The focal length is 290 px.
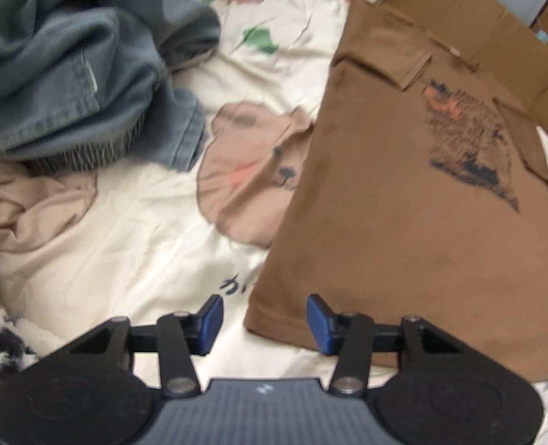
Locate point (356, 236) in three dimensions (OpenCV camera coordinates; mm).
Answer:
(77, 13, 257)

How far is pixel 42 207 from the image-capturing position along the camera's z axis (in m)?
0.194

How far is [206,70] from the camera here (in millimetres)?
306

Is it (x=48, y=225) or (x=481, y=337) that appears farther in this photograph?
(x=481, y=337)

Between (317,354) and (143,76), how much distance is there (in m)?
0.270

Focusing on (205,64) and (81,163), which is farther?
(205,64)

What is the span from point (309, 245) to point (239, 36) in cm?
29.8

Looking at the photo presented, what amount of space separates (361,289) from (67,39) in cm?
32.3

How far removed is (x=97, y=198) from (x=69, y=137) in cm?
6.4

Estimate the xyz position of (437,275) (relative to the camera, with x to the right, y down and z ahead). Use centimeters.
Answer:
(16.5, 5.2, 24.9)

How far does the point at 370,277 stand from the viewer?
0.795 feet

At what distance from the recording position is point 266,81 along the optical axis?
1.018 ft

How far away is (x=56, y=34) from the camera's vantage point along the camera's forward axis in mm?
135

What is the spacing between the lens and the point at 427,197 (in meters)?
0.285

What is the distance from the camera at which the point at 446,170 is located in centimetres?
30.9

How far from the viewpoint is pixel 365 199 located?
27.2 centimetres

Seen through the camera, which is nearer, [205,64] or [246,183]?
[246,183]
